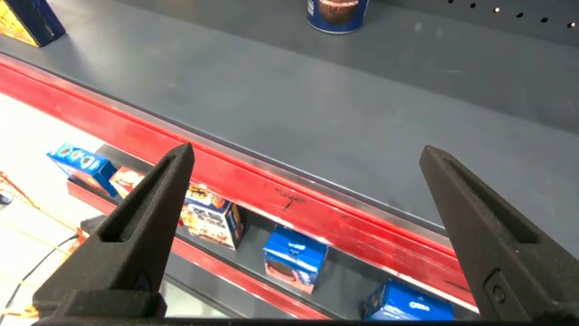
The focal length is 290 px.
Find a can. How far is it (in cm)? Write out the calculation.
Position in the image: (335, 14)
Edge pixels: (308, 17), (363, 17)
Size in the image = 363 - 308 = 55 px
True size ~ 6.9 cm
Distance from the camera = focal length * true size / size in the image = 290 * 6.9 / 55 = 36.4 cm
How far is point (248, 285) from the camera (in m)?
0.568
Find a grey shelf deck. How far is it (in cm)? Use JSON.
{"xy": [332, 104], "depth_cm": 29.4}
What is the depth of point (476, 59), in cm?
34.9
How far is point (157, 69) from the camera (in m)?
0.313
